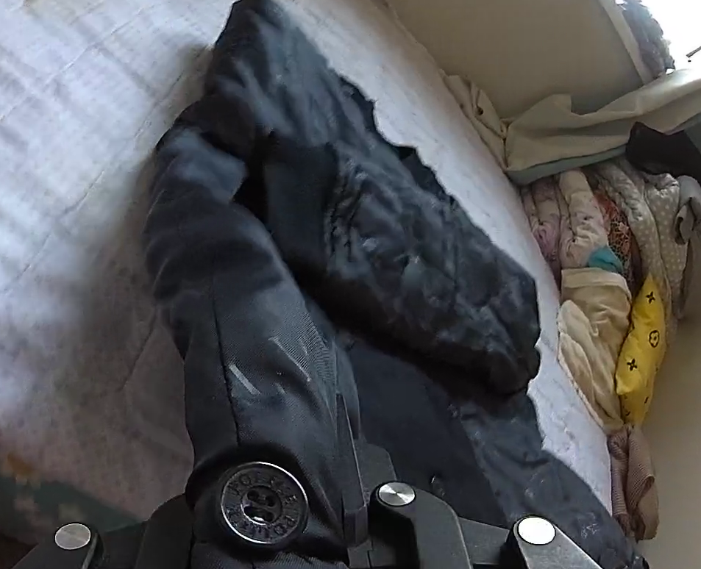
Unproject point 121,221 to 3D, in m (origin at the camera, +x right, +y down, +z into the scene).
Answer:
(-0.123, -0.035, 0.222)

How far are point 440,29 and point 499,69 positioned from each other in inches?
7.64

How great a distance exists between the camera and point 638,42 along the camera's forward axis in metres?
0.927

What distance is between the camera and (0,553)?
0.109 metres

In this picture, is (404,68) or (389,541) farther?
(404,68)

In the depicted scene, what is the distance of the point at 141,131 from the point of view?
26.3 cm

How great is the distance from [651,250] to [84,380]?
1.175 m

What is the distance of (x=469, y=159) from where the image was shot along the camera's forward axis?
87.7 centimetres

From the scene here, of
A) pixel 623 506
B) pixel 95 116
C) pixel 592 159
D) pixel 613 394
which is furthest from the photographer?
pixel 592 159

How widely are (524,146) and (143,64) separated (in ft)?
3.409

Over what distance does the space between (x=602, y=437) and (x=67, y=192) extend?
1.034 m

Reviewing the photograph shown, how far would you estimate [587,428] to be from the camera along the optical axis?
768 mm

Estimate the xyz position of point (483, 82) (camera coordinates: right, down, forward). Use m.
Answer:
(0.380, -0.554, 1.128)

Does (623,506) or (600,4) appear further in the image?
(600,4)

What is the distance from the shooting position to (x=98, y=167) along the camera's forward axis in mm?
223

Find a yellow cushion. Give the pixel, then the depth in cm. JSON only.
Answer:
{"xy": [639, 339], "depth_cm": 91.1}

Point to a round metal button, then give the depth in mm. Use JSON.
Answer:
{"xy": [263, 504], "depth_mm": 70}

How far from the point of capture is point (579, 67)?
103.4 centimetres

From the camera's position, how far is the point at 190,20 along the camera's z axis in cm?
37.2

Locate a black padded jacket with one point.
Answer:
(354, 251)
